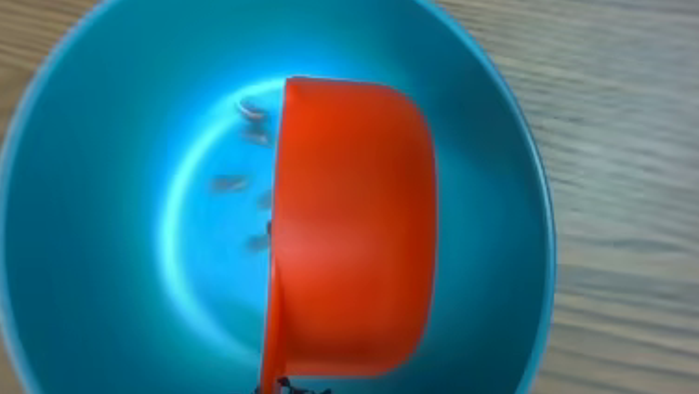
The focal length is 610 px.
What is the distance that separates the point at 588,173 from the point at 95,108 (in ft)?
0.600

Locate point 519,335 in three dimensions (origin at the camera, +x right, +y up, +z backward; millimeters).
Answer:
(42, -34, -154)

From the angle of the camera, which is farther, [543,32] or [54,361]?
[543,32]

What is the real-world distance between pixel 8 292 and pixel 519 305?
15.3 centimetres

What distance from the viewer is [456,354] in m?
0.186

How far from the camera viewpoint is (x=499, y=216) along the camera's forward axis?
0.571 feet

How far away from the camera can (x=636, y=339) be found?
0.780ft

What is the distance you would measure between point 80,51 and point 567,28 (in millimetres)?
180

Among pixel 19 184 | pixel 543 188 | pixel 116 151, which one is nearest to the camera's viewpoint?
pixel 543 188

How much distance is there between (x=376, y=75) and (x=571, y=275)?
0.112 m

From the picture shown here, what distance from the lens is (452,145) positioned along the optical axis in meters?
0.189

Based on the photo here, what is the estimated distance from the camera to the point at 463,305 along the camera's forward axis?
0.632 feet

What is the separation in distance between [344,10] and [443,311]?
0.100 m

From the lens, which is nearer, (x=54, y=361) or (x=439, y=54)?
(x=439, y=54)

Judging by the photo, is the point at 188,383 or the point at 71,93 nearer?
the point at 71,93

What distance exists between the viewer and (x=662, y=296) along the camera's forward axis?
236mm

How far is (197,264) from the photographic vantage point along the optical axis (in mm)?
233

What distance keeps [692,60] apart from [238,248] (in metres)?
0.181

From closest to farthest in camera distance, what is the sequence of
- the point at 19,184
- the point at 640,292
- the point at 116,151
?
1. the point at 19,184
2. the point at 116,151
3. the point at 640,292

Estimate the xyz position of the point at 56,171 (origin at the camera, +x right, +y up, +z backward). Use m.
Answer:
(-0.098, 0.009, -0.193)

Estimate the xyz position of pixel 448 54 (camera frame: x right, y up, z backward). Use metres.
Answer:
(0.025, 0.036, -0.158)

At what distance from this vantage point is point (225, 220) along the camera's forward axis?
0.230 meters

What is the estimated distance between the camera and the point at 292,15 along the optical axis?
0.603 ft
